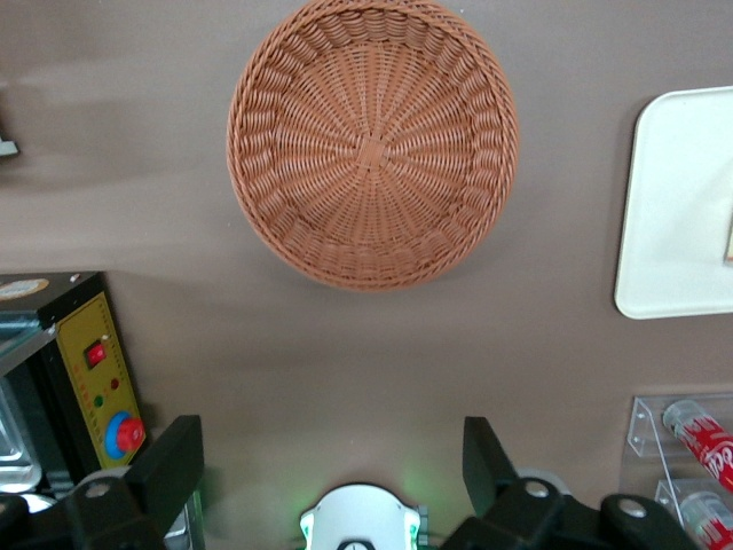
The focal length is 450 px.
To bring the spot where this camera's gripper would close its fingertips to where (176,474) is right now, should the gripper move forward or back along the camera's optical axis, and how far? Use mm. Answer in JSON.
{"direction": "back", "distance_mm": 35}

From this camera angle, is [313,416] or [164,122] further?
[313,416]

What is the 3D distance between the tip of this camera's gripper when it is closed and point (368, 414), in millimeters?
492

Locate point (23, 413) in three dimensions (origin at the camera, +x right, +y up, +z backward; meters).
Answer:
(-0.380, -0.145, -0.485)

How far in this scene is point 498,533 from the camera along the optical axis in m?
0.084

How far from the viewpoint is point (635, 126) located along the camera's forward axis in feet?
1.584

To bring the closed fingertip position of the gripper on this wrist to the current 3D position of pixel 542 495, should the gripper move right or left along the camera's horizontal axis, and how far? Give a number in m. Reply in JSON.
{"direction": "right", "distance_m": 0.052}

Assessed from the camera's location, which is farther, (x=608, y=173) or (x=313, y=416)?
(x=313, y=416)

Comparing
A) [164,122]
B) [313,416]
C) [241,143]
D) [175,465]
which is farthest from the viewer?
[313,416]

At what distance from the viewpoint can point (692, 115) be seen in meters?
0.476

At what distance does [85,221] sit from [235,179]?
22.3 centimetres

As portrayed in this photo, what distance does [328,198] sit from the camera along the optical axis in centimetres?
50.7

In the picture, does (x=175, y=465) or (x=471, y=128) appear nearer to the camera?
(x=175, y=465)

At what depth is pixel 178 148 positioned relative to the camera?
19.73 inches

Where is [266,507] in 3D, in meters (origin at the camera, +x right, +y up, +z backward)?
(-0.166, -0.362, -0.709)

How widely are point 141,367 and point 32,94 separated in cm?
35.2

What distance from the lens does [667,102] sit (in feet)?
1.545

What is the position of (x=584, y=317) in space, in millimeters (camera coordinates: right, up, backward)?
(278, -48, -571)

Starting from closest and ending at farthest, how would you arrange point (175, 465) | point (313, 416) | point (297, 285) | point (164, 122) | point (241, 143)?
1. point (175, 465)
2. point (241, 143)
3. point (164, 122)
4. point (297, 285)
5. point (313, 416)

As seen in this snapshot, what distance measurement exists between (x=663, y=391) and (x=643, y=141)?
0.348m

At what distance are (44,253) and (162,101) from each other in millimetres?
253

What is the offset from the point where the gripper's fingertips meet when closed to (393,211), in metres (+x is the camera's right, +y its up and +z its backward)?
(0.039, 0.132, -0.347)

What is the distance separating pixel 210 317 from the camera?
582 millimetres

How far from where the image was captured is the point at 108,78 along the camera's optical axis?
0.475 m

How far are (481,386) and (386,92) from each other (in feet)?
1.310

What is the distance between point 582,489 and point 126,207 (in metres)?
0.759

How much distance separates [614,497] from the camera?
101 mm
